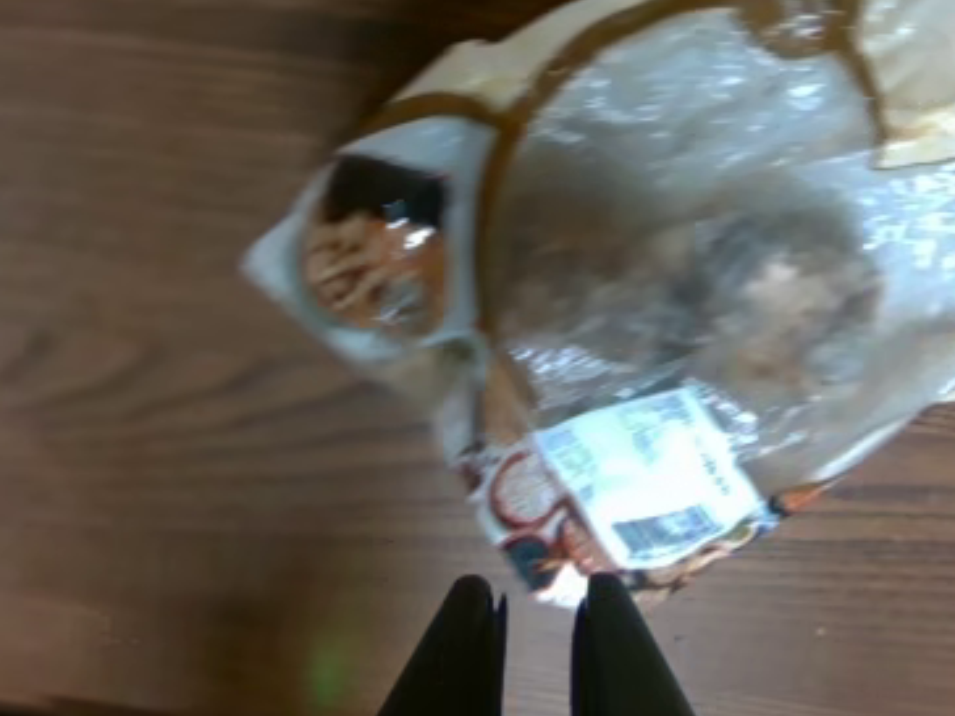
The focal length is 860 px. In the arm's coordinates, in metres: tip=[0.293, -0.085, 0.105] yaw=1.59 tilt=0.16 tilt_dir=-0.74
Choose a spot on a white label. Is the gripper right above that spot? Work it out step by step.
White label: at (641, 460)
Where the gripper would land: (577, 244)
Error right in the picture: about 0.017 m
Error up in the picture: about -0.041 m
Picture right, in the arm's axes = (cos(yaw), sin(yaw)) = (cos(1.59), sin(1.59)) = (-0.019, 1.000)
Picture up, in the arm's axes = (-sin(yaw), cos(yaw)) = (-1.000, -0.019)
Move = error right * picture right + error up * picture up = 0.017 * (-0.019, 1.000) + (-0.041) * (-1.000, -0.019) = (0.041, 0.018) m
Target = tip + move = (0.293, -0.085) + (0.041, 0.018) = (0.334, -0.067) m
Distance to move = sqrt(0.041^2 + 0.018^2) = 0.045 m
Lined up (within 0.02 m)? 0.045 >= 0.02, so no
